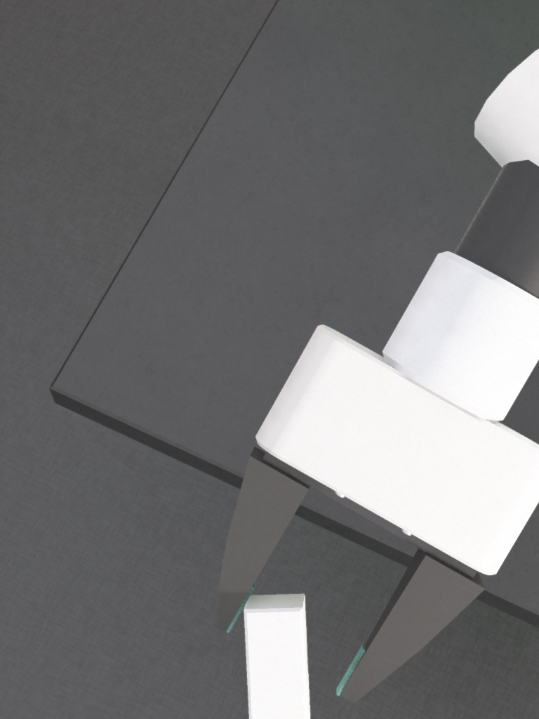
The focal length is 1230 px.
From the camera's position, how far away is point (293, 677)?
55.7 cm

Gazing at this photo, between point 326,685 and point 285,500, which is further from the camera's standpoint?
point 326,685

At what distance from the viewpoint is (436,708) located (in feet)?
4.700

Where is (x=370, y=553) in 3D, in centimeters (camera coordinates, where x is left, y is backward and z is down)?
(-12.3, -150.1, 23.7)

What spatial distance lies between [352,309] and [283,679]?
0.973 feet

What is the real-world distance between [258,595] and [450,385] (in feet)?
0.461

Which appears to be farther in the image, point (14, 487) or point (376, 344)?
point (14, 487)

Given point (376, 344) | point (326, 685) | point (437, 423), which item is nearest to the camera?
point (437, 423)

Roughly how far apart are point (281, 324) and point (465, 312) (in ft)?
0.896

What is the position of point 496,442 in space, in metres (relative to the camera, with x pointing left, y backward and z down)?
(-0.099, -0.535, 0.036)

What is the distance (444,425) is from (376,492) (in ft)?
0.138

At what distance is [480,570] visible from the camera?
54.2 cm

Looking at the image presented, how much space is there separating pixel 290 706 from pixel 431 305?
0.192 metres

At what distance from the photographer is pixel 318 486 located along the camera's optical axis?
554 mm

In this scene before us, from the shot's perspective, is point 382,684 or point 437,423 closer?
point 437,423

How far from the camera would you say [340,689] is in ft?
1.855

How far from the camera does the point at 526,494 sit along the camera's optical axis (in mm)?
537

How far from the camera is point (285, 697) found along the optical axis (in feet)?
1.830

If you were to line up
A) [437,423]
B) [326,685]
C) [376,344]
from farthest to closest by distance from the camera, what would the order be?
[326,685]
[376,344]
[437,423]

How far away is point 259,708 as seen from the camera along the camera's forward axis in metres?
0.559

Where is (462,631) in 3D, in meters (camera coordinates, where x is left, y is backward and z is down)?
(-0.230, -1.467, 0.324)

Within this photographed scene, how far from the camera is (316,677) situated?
1443 millimetres

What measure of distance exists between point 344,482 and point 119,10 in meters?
1.407
